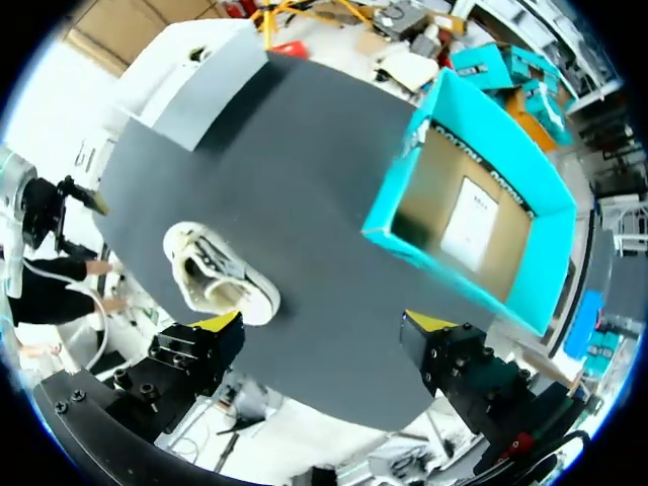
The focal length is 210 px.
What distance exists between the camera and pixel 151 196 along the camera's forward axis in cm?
38.6

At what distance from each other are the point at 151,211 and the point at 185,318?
0.867 ft

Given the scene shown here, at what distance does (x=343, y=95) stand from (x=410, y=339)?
441mm

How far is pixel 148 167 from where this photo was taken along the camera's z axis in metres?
0.39

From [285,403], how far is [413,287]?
1.34 m

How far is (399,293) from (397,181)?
0.21 m

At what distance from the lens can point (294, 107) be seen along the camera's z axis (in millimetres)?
371

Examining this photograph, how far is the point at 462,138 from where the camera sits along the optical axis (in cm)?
32.1

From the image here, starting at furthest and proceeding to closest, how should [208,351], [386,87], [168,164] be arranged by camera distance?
[386,87] > [168,164] > [208,351]

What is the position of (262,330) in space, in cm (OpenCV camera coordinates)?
(-11.8, 17.4, 37.7)

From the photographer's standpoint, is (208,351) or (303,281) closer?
(208,351)

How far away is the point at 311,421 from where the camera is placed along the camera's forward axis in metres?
1.12

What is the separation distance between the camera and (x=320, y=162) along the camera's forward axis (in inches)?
14.57

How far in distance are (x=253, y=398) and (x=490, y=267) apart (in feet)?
3.67

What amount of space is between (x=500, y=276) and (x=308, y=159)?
0.48 m

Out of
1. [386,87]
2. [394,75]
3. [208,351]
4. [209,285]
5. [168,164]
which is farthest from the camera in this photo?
[386,87]

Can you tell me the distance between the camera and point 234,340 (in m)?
0.09

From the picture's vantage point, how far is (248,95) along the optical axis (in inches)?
14.76

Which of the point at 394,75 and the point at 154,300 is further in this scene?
the point at 394,75

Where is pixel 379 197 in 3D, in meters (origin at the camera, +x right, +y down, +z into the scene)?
(0.090, -0.069, 0.339)

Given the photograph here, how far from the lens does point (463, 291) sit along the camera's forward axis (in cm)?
30.1

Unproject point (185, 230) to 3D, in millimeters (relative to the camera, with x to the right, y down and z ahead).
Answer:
(-252, -18, 334)

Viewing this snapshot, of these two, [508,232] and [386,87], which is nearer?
[508,232]
